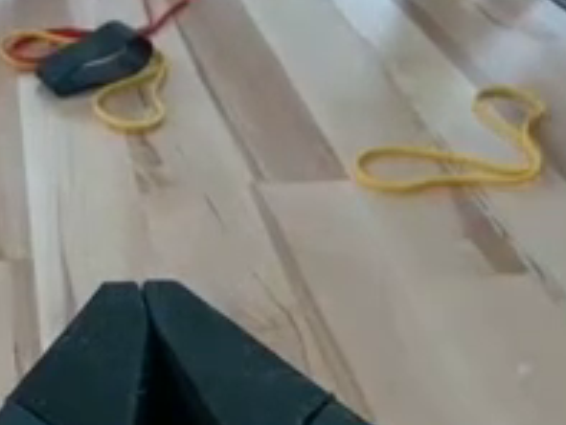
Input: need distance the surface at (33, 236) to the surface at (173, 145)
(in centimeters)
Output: 8.8 cm
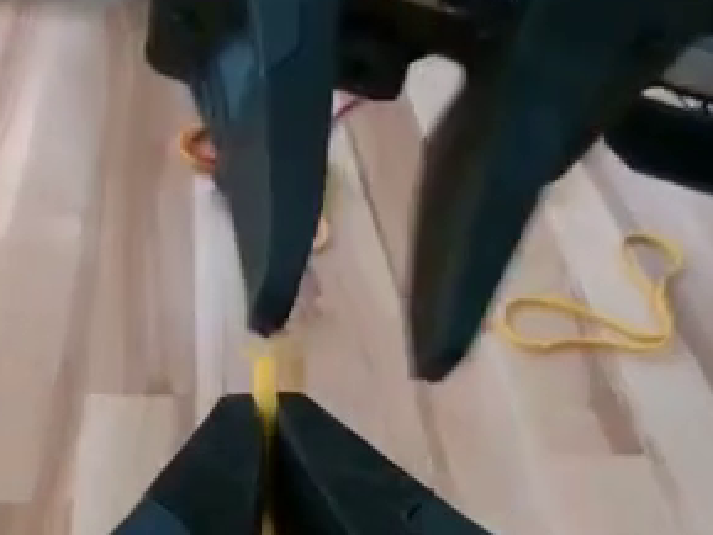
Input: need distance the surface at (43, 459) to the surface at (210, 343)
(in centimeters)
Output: 8.6 cm
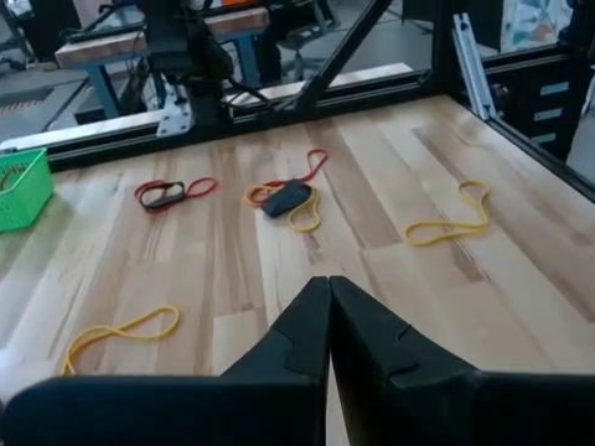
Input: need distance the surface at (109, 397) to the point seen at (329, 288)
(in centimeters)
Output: 6.6 cm
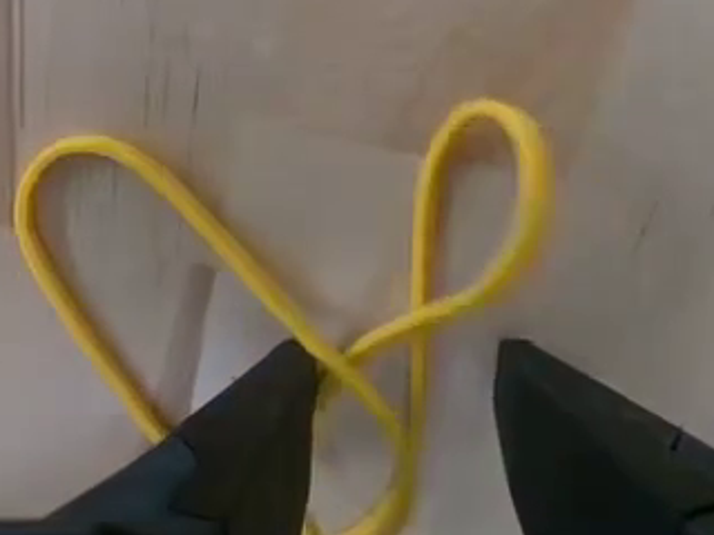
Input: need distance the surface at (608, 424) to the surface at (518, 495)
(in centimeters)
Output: 2.4 cm
